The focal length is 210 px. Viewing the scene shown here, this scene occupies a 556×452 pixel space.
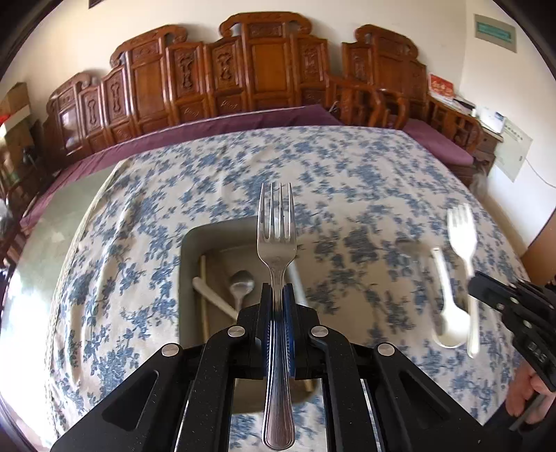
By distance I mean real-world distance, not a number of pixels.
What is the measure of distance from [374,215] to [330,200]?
8.1cm

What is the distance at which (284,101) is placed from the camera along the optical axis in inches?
41.34

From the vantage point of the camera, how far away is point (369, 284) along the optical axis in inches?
10.02

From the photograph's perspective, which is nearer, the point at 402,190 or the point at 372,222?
the point at 372,222

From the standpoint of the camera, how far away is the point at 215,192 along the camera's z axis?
381 millimetres

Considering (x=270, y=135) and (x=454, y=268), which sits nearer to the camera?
(x=454, y=268)

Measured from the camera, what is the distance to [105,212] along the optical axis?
36.4 cm

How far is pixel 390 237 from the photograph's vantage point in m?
0.30

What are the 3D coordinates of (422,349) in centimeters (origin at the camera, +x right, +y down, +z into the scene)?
(17.5, 13.7, 18.9)

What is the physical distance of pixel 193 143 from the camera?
0.54m

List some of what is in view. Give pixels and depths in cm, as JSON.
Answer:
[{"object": "blue-flowered cloth", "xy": [348, 174], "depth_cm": 41.5}, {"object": "metal spoon", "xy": [240, 282], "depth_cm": 25.6}, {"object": "grey bin", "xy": [186, 257], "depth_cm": 23.7}, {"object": "white spoon", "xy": [212, 299], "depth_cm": 23.1}, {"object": "metal fork", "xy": [276, 240], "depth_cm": 14.2}]

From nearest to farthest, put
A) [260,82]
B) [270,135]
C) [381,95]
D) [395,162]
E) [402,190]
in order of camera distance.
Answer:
[402,190], [395,162], [270,135], [381,95], [260,82]

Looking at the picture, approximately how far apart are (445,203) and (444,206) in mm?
17

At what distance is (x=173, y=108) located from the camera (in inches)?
37.85

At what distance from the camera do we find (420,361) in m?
0.18

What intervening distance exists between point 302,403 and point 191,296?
169 mm

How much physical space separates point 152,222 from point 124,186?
0.20 metres

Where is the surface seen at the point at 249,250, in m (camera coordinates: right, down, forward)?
(-0.039, 0.019, 0.290)
